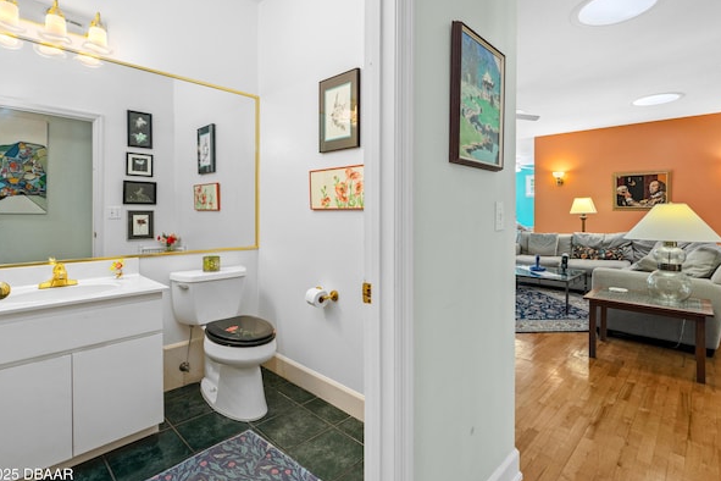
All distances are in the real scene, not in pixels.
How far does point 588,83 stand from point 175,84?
13.6 feet

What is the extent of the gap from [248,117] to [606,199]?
19.9ft

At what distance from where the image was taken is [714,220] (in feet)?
17.9

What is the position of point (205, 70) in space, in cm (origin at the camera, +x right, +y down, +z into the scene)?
(-102, -112, 254)

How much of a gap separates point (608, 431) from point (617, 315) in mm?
1750

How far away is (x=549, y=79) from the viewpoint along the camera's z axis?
4104mm

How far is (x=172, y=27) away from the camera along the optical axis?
2374 millimetres

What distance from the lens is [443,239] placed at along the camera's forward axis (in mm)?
1182

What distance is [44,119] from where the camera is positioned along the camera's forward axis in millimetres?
1981

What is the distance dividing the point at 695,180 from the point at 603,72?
3.03 metres

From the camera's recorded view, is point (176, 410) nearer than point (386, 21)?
No

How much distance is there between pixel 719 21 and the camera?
2.83 meters

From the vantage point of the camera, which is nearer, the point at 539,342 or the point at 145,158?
the point at 145,158

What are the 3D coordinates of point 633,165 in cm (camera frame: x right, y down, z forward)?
(431, -118, 603)

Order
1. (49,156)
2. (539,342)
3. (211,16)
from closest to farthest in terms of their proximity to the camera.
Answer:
(49,156), (211,16), (539,342)

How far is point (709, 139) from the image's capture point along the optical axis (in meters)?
5.42

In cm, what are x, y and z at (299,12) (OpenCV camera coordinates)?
(-38, -142, 240)

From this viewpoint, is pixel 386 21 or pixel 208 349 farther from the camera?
pixel 208 349

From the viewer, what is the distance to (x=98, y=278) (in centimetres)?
213

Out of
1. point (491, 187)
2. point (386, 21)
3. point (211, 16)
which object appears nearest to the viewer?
point (386, 21)

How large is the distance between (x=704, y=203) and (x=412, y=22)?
6583 mm

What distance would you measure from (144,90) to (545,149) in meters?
6.72

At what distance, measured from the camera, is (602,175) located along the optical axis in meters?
6.36
